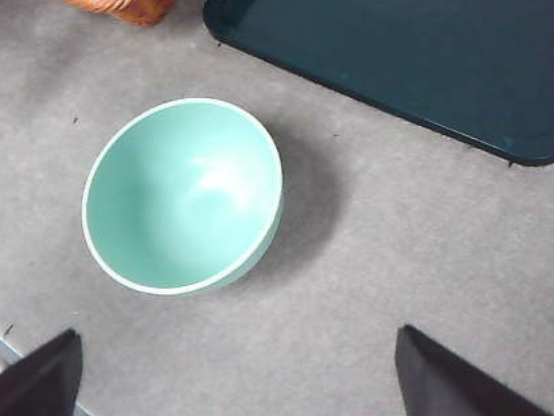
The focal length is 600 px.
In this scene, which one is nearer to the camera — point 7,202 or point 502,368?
point 502,368

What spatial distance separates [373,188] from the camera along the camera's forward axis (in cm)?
36.7

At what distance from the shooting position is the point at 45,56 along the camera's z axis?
1.563 feet

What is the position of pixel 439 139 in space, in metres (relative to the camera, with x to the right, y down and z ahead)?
(0.098, -0.041, 0.368)

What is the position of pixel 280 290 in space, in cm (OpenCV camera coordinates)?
(0.2, 4.9, 35.7)

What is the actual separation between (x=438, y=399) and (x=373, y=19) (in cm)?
34.8

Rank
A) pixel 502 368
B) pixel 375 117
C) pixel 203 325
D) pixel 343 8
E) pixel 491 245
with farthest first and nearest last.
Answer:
pixel 343 8 > pixel 375 117 > pixel 203 325 > pixel 491 245 > pixel 502 368

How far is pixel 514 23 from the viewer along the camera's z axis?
1.251 ft

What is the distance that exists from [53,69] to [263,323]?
0.898 feet

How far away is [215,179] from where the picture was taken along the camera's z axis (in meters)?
0.391

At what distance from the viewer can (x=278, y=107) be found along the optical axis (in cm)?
40.5

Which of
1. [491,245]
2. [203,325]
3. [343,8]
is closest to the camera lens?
[491,245]

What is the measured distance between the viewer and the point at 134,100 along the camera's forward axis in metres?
0.438

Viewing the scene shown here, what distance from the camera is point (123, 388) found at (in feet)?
1.167

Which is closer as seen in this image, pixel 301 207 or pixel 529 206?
pixel 529 206

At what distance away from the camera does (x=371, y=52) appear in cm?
39.9

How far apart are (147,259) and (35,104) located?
192mm

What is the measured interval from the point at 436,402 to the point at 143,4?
1.278 ft

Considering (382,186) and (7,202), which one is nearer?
(382,186)

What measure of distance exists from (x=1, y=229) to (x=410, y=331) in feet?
1.229

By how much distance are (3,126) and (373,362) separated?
1.086 feet

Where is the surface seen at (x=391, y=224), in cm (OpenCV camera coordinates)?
(6.7, 1.0, 35.5)

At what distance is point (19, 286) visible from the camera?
400 millimetres
